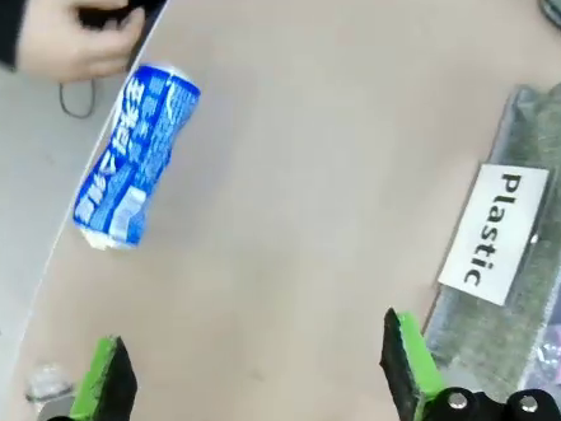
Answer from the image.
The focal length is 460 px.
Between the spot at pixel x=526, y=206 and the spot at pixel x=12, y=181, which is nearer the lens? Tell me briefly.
Going with the spot at pixel x=526, y=206.
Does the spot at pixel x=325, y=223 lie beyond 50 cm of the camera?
No.
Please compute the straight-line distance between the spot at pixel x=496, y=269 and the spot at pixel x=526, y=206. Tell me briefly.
Estimated: 5.2 cm.
